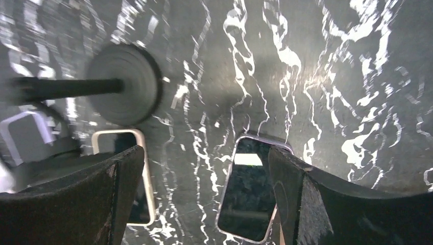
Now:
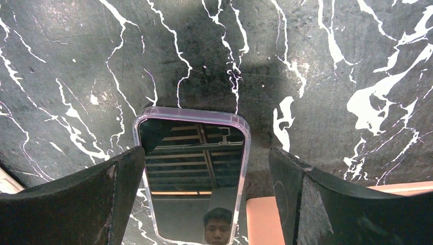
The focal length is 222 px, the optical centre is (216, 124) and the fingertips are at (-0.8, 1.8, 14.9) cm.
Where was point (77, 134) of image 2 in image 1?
[198, 141]
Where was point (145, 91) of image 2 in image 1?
[244, 124]
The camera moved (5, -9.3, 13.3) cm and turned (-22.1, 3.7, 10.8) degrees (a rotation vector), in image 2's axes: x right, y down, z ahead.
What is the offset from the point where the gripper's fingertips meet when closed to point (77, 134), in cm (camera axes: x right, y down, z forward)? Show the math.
Same point in image 1: (198, 141)
Lens distortion: small
Without the rotation = (198, 141) rotated by (22.1, -3.7, -10.8) degrees = (178, 58)
Disparity in x = 178 - 77 = 101 px
Pixels from centre = 178 - 216 = -38 px
Depth = (focal length × move right - pixels from centre × move ahead) / disparity = (222 × 5 - (-38) × 13.3) / 101 = (1110 - (-505.4)) / 101 = 1615.4 / 101 = 16.0 cm
Right of the camera ≈ -10.2 cm
Down from the camera ≈ 0.7 cm
Offset = (right, down, depth) - fingertips = (-10.2, 0.7, 16.0) - (-0.8, 1.8, 14.9) = (-9.4, -1.1, 1.1) cm
Between the fingers? no
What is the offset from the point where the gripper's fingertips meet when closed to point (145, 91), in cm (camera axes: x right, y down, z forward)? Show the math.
Same point in image 1: (244, 124)
Lens distortion: small
Without the rotation = (244, 124) rotated by (22.1, -3.7, -10.8) degrees = (222, 30)
Disparity in x = 222 - 145 = 77 px
Pixels from centre = 222 - 216 = 6 px
Depth = (focal length × move right - pixels from centre × move ahead) / disparity = (222 × 5 - 6 × 13.3) / 77 = (1110 - 79.8) / 77 = 1030.2 / 77 = 13.4 cm
Right of the camera = (x - centre x) × depth / focal length = (145 - 216) × 13.4 / 222 = -4.3 cm
Down from the camera = (y - centre y) × depth / focal length = (91 - 124) × 13.4 / 222 = -2.0 cm
Offset = (right, down, depth) - fingertips = (-4.3, -2.0, 13.4) - (-0.8, 1.8, 14.9) = (-3.5, -3.8, -1.5) cm
Between the fingers? no
